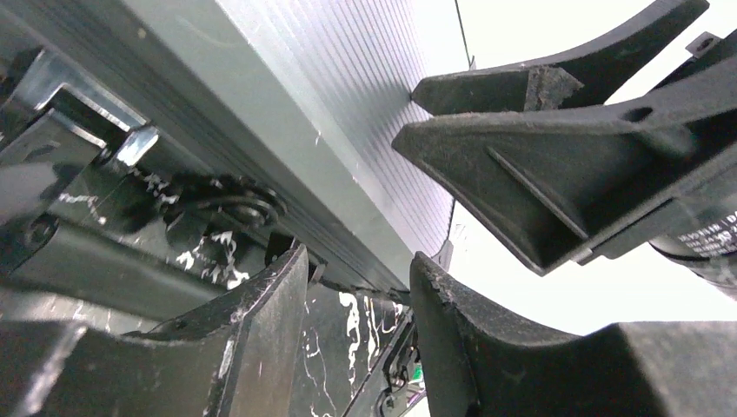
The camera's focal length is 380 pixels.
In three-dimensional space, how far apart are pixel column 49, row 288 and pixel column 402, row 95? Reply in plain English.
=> Roughly 6.4 in in a straight line.
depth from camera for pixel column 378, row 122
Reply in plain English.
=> The camera is 6.3 in from pixel column 378, row 122.
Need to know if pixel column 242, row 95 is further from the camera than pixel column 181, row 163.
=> No.
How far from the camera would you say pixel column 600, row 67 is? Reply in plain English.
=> The depth is 6.6 in.
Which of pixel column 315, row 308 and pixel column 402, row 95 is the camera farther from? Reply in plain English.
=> Pixel column 315, row 308 is the more distant one.
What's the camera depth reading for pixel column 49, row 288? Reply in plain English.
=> Roughly 5.1 in from the viewpoint.
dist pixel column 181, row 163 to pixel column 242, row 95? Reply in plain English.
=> Approximately 2.4 in.
